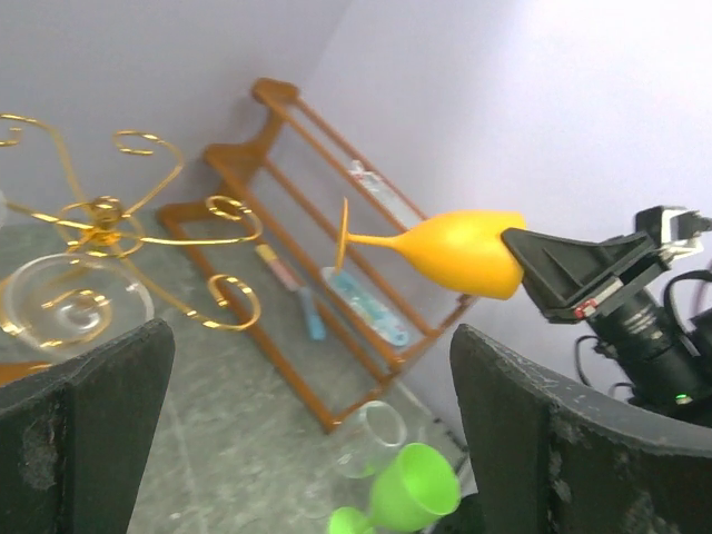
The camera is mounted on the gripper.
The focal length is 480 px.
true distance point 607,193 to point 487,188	17.5 centimeters
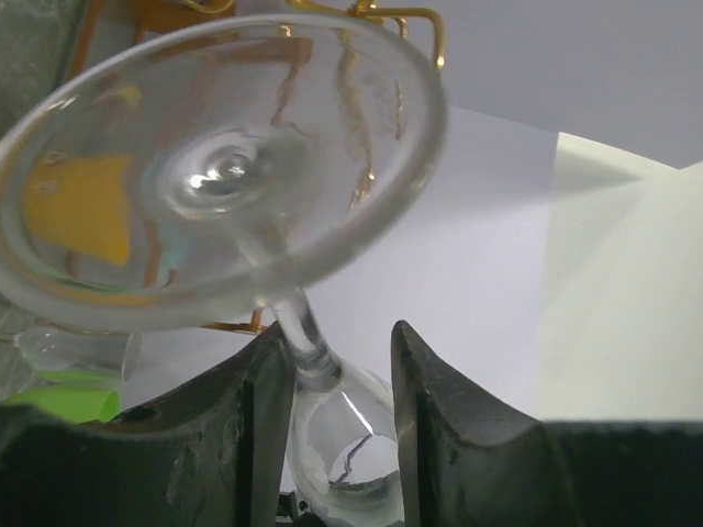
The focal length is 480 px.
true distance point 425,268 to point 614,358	53.4 centimeters
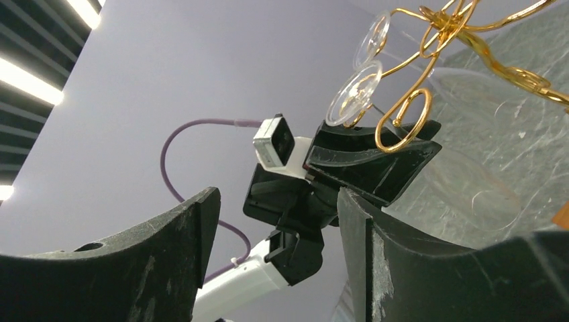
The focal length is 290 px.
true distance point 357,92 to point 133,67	63.1 centimeters
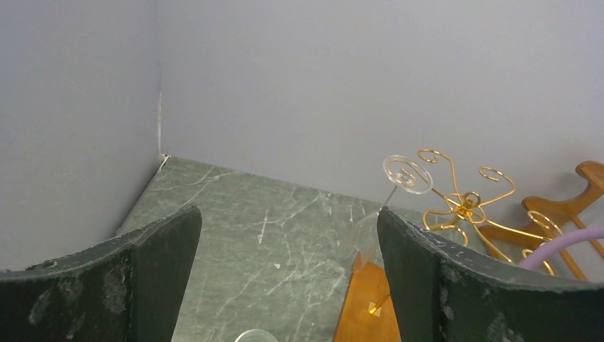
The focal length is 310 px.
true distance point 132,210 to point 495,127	84.4 centimeters
